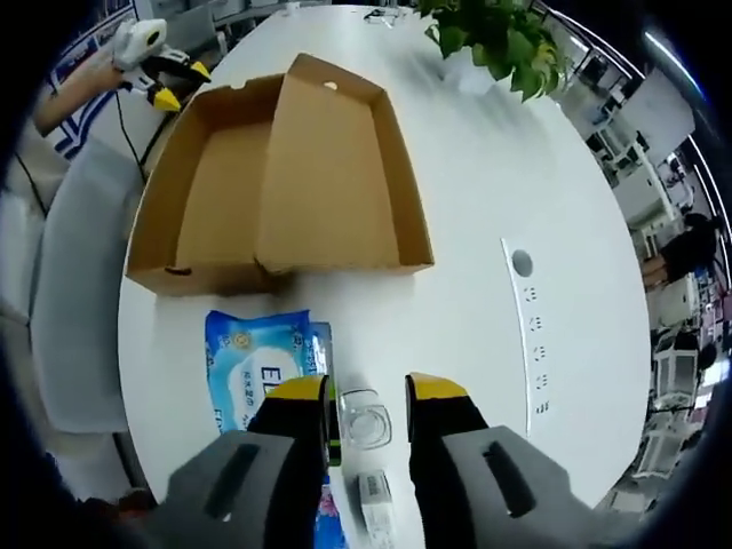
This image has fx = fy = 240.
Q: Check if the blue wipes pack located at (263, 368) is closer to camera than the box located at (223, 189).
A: Yes.
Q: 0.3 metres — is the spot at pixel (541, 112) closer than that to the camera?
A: No.
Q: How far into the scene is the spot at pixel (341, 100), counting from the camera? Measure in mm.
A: Around 294 millimetres.
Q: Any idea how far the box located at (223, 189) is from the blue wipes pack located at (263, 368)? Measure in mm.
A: Around 244 millimetres.
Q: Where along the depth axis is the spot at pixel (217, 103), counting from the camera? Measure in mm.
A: Around 254 millimetres.
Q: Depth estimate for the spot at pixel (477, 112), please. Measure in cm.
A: Around 39.8 centimetres.
